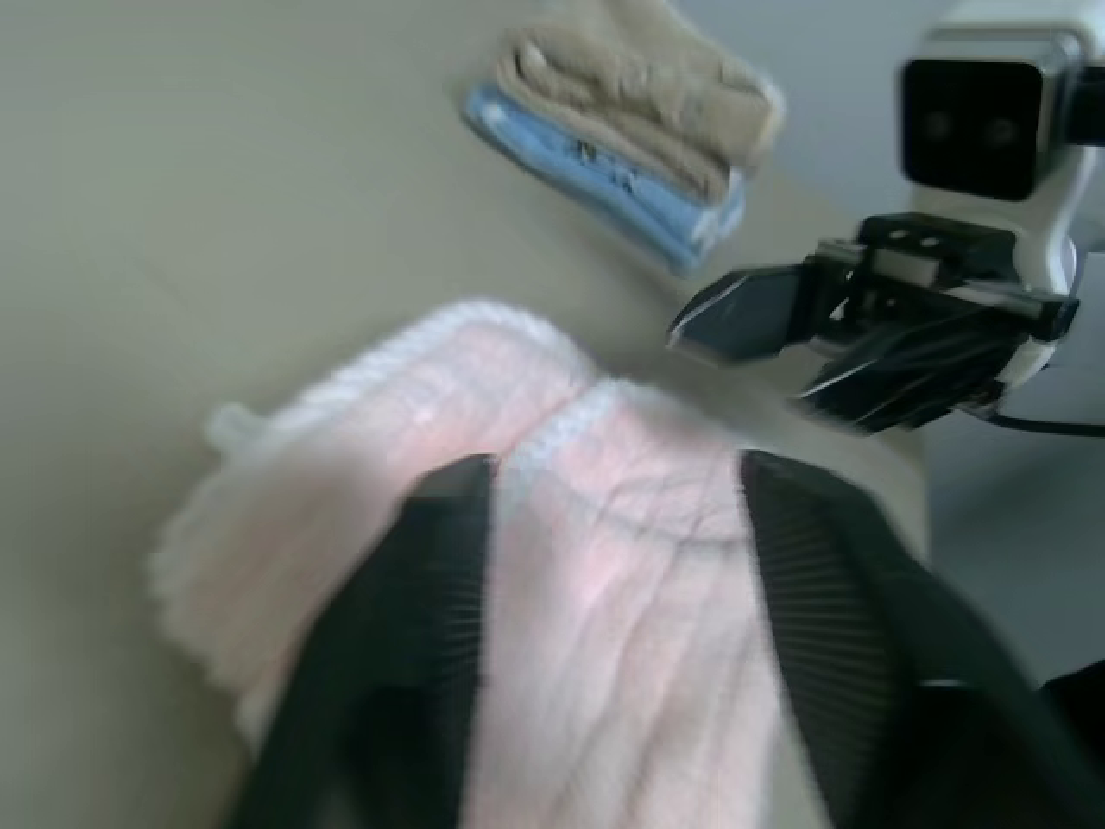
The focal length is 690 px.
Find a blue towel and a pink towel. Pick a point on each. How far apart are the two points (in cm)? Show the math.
Blue towel: at (662, 216), depth: about 37.0 cm
Pink towel: at (627, 707), depth: about 17.7 cm
Difference across the image: about 18.9 cm
Depth difference = 37.0 - 17.7 = 19.3 cm
Total distance = sqrt(difference across the image^2 + depth difference^2) = sqrt(18.9^2 + 19.3^2) = 27.0 cm
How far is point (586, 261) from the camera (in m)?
0.332
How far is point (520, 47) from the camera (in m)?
0.352
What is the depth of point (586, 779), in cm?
16.1
